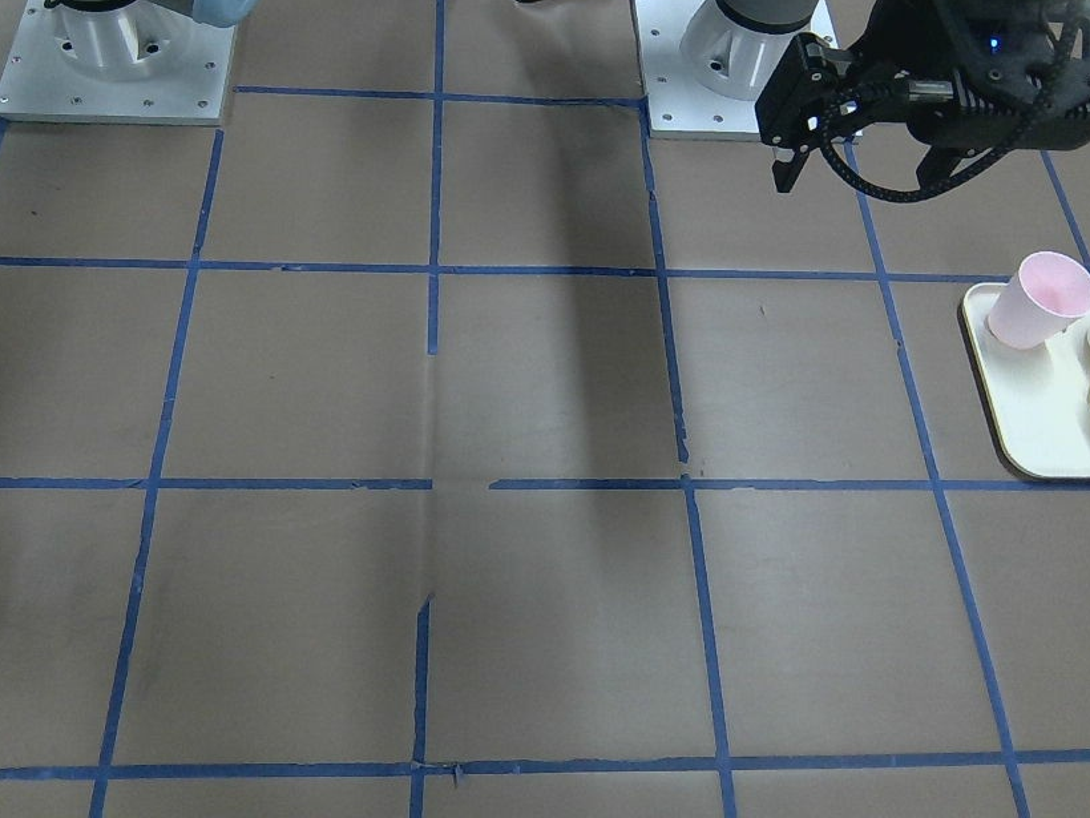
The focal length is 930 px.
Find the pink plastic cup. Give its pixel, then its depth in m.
(1048, 290), 0.940 m
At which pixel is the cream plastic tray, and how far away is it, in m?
(1044, 419), 0.911 m
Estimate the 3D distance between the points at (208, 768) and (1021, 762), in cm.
65.5
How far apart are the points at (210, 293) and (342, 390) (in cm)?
17.8
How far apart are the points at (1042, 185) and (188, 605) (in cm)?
101.8
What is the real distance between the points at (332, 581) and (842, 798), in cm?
45.1
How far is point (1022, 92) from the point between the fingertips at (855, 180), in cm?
18.1
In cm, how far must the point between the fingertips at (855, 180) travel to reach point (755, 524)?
38.5
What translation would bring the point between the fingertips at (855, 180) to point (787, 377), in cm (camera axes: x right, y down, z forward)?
6.7, 13.3, 35.6
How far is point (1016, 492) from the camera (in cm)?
87.3
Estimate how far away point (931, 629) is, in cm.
80.6
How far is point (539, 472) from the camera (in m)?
0.86
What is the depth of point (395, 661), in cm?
77.3
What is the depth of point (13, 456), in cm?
84.7
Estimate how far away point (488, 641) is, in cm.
78.5
